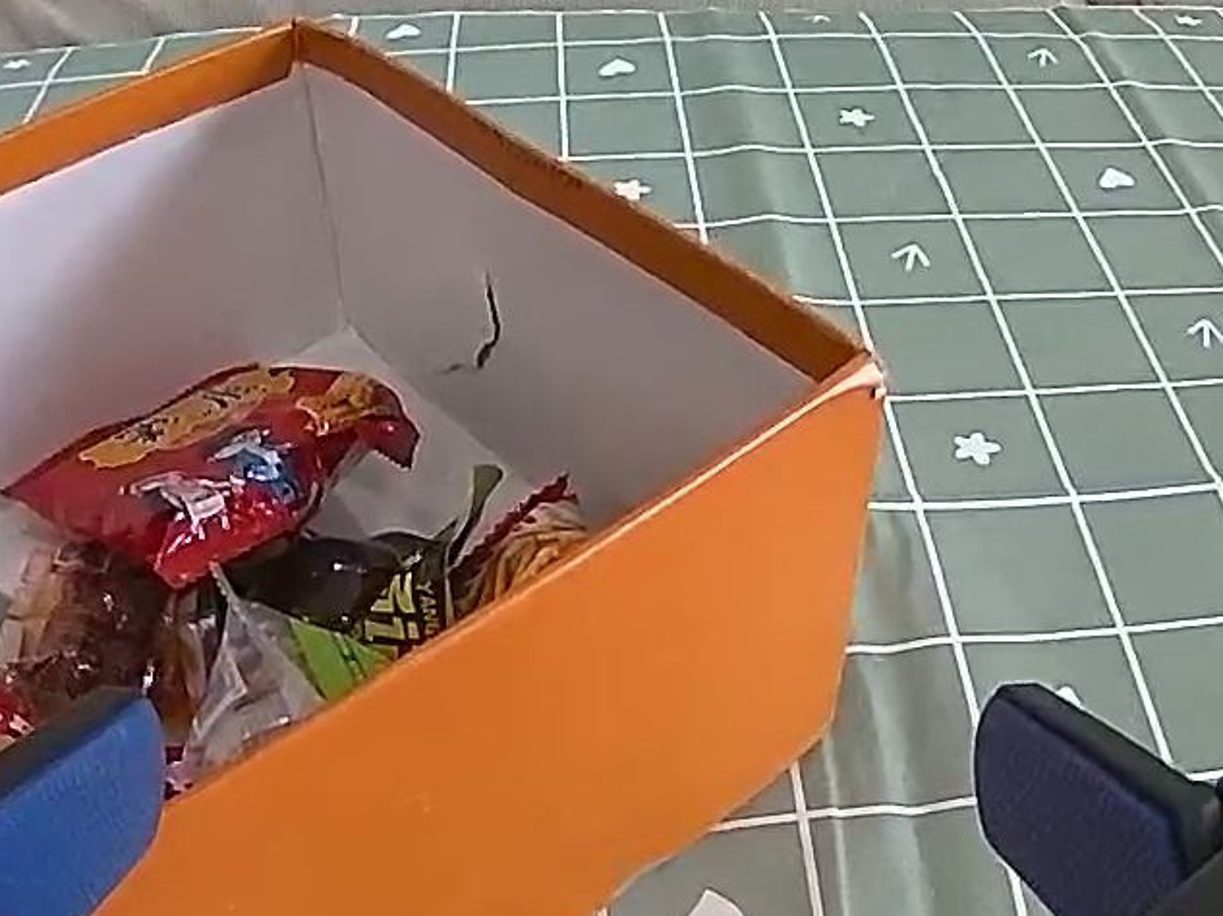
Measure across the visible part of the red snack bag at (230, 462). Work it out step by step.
Real size ≈ 8.8 cm
Opposite edges: (81, 540), (385, 382)
Size in the image = √((385 - 81)² + (540 - 382)²) = 343 px
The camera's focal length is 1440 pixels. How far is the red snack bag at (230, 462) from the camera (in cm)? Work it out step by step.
Distance = focal length × real size / size in the image = 1440 × 8.8 / 343 = 36.9 cm
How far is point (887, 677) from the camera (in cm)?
35.0
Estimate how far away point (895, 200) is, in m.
0.52
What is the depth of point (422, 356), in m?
0.42
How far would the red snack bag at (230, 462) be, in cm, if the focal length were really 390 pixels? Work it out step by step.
Distance = focal length × real size / size in the image = 390 × 8.8 / 343 = 10.0 cm
